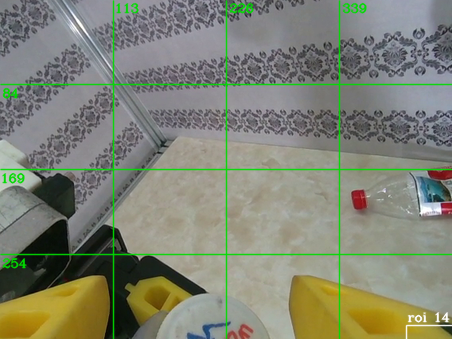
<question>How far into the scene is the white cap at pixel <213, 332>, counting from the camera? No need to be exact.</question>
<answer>8cm</answer>
